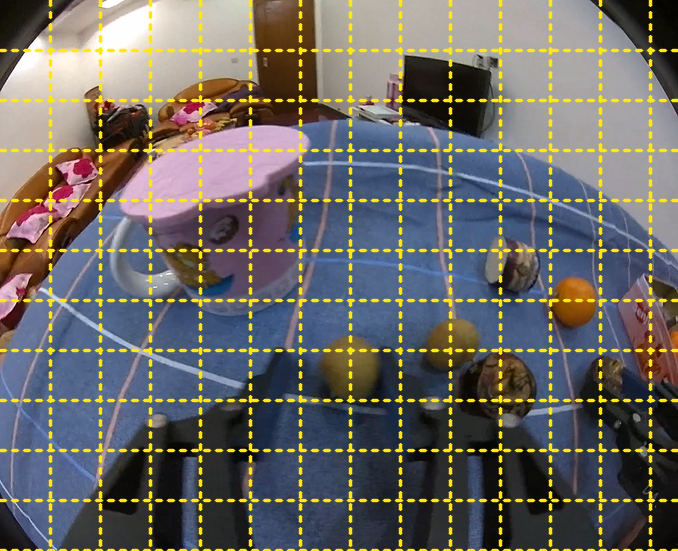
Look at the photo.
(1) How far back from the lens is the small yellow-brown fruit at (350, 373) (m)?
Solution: 0.101 m
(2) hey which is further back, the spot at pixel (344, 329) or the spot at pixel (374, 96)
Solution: the spot at pixel (374, 96)
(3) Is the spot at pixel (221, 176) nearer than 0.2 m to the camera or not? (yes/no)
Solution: yes
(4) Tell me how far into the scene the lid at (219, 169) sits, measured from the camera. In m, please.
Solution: 0.095 m
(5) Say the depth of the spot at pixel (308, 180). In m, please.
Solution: 0.202 m
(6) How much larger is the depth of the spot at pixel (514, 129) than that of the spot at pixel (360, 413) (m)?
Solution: 0.827 m
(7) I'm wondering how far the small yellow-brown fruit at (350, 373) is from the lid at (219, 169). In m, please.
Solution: 0.102 m
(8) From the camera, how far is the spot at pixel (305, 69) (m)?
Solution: 2.888 m
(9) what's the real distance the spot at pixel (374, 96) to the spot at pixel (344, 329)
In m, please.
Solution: 2.859 m
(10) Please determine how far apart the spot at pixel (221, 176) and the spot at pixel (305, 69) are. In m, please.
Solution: 4.353 m
